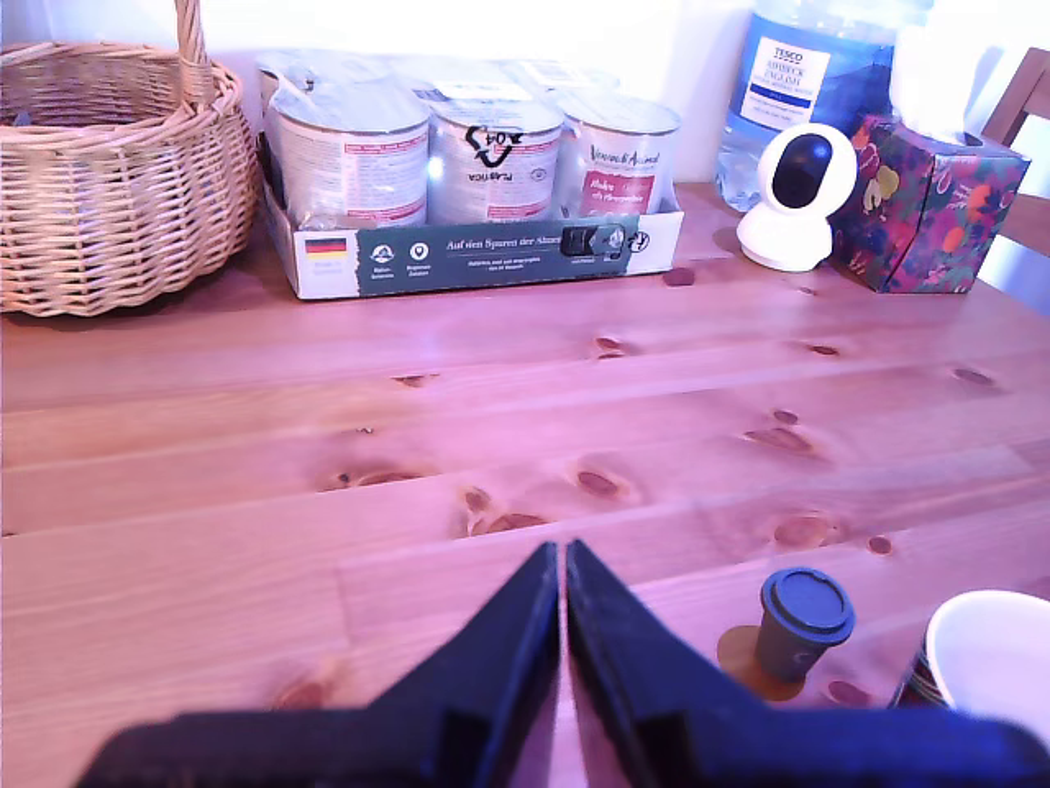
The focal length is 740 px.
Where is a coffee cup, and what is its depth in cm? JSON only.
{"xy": [995, 654], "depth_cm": 27.8}
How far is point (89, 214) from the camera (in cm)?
41.6
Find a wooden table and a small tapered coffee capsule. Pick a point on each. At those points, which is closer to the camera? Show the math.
Wooden table: at (491, 411), depth ~ 44.6 cm
Small tapered coffee capsule: at (801, 624), depth ~ 29.5 cm
Depths: 29.5 < 44.6
Closer: small tapered coffee capsule
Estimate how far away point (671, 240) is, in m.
0.610
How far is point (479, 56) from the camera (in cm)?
66.2
